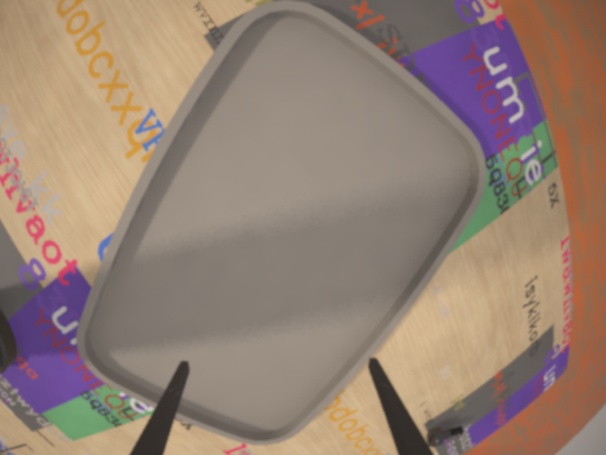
1. Compute the depth of the bolt near 438,435 in camera coordinates. I need it in millimetres.
About 267mm.
2. Camera distance of the tray near 279,227? I need it in millimetres.
About 196mm.
3. Can you see whether the surface at 80,348 or the surface at 600,178 is farther from the camera?
The surface at 600,178.
4. Tell me the distance between the tray near 279,227 and the bolt near 438,435. I need it in millimetres.
About 283mm.
5. quick check: the surface at 512,126 or the surface at 54,76 closer to cam?
The surface at 54,76.
6. Camera distance of the surface at 354,425? I need it in millimetres.
About 259mm.
7. What's the depth to the surface at 506,41? I need it in millimetres.
About 192mm.
